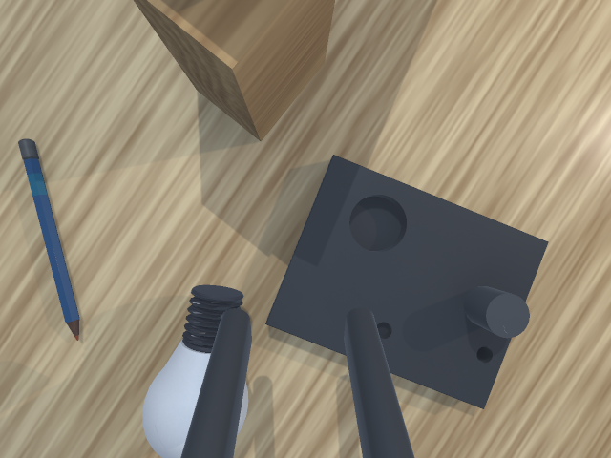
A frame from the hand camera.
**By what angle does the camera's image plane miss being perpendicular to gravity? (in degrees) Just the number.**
2

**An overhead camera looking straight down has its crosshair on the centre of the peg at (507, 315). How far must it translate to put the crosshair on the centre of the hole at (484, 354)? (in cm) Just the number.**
3

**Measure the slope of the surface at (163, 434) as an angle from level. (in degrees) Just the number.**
18

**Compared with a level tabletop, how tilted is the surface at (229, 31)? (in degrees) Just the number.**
0

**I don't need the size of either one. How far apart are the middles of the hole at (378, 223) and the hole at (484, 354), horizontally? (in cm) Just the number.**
9

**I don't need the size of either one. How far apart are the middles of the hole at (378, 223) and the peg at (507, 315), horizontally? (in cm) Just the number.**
7

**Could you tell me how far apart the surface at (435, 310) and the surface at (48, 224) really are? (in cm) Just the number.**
21

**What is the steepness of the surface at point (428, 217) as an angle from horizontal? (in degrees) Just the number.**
0

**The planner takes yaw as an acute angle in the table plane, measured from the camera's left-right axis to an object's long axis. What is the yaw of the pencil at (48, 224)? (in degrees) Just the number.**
76

